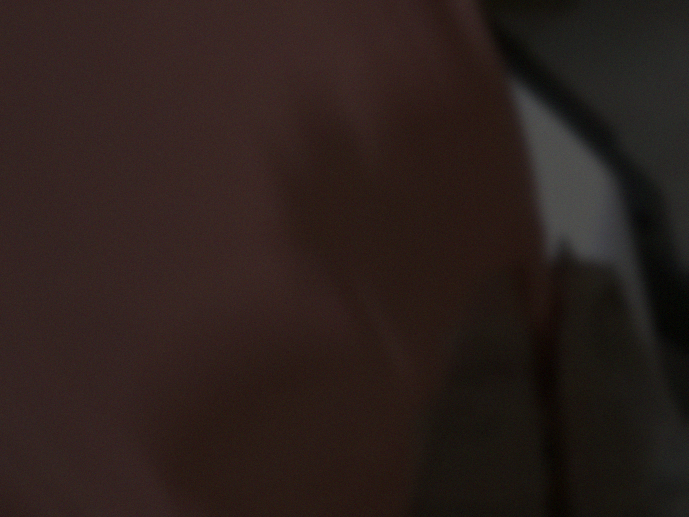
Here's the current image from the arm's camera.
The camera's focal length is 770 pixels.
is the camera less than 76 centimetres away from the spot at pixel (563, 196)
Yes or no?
Yes.
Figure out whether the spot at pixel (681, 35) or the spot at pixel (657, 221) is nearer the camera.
The spot at pixel (657, 221) sits closer.
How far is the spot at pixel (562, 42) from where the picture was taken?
Maybe 65.9 centimetres.
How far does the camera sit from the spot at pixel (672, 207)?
63.1 centimetres or so.
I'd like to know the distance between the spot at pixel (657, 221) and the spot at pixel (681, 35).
~24.4 centimetres
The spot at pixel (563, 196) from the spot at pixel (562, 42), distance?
About 29.0 centimetres.
